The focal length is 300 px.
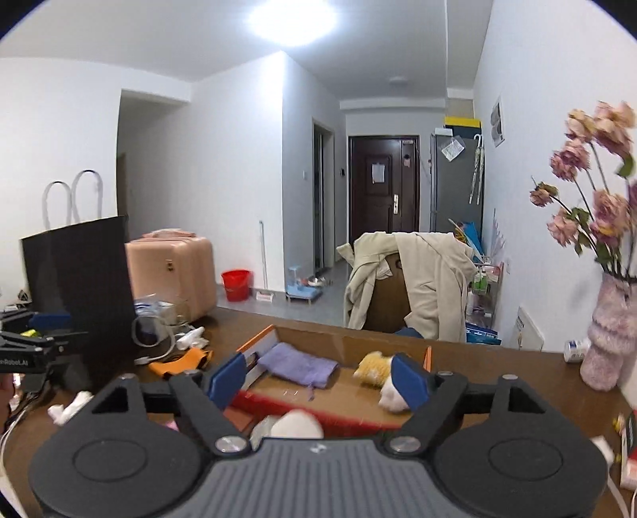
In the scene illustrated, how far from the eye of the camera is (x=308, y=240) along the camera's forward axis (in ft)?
11.949

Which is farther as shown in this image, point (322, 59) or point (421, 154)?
point (421, 154)

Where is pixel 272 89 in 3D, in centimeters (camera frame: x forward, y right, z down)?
(254.7, -50.3, -206.4)

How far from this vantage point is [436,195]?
276.5 cm

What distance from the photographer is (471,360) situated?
22.83 inches

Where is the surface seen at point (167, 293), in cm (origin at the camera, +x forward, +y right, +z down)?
(71.1, -40.7, 1.7)

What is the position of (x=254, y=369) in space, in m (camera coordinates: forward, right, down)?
(0.533, -0.125, 0.154)

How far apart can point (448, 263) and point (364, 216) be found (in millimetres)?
3933

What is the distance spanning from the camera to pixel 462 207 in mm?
2688

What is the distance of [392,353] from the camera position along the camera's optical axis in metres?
0.538

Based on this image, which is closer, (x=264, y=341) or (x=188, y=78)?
(x=264, y=341)

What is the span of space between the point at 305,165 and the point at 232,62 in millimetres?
1564

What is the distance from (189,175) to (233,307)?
1736 mm

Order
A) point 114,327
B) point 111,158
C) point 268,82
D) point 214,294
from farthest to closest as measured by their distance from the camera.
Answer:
point 268,82 > point 111,158 > point 214,294 > point 114,327

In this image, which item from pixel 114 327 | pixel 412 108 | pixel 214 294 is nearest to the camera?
pixel 114 327

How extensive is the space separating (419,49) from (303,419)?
3.351 m

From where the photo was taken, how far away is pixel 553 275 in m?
0.898

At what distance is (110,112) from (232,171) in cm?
156.9

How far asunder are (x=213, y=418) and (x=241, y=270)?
334.3cm

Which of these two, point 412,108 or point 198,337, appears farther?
point 412,108

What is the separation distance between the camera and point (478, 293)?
71.06 inches

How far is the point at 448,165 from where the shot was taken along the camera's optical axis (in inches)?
102.68

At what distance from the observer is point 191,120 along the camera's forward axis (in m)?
2.981
